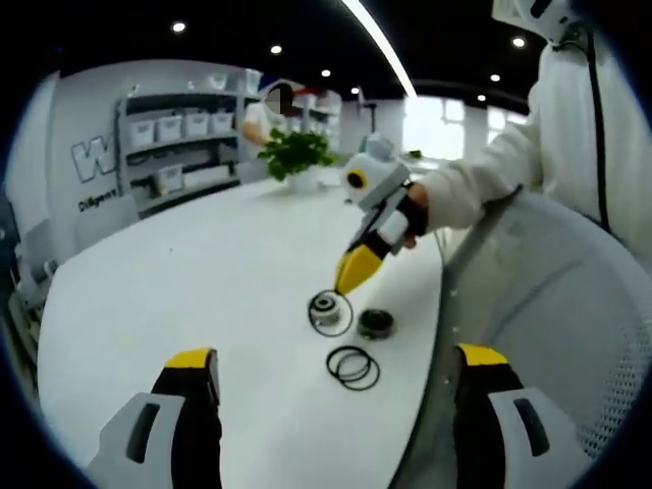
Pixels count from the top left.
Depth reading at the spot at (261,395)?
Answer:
Depth: 164 mm.
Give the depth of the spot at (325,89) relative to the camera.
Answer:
Around 3589 mm.
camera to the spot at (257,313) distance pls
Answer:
It's roughly 269 mm from the lens.
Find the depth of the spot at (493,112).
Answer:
It's 3152 mm away.
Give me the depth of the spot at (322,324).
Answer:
About 254 mm from the camera.
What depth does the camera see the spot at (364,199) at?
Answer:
Around 266 mm.
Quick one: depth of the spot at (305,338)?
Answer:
234 mm from the camera.
